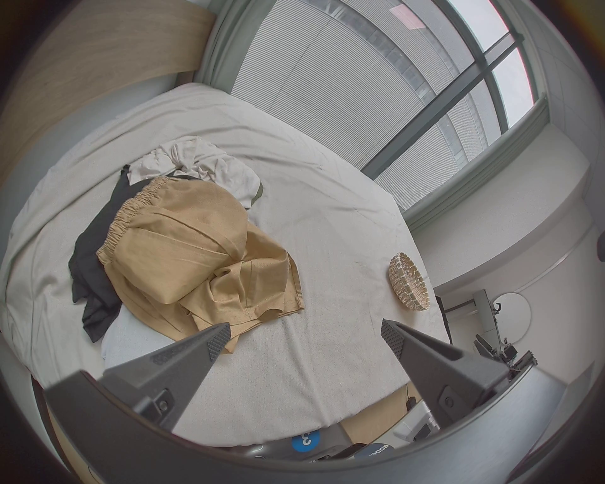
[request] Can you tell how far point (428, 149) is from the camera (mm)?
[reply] Roughly 1126 mm
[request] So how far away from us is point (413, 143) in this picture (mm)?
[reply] Roughly 1105 mm
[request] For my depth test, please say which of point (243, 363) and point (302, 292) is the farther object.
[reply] Point (302, 292)
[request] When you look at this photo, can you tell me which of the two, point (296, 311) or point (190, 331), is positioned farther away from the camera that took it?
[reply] Point (296, 311)
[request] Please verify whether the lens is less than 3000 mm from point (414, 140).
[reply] Yes
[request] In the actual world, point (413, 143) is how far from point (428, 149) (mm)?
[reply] Roughly 190 mm
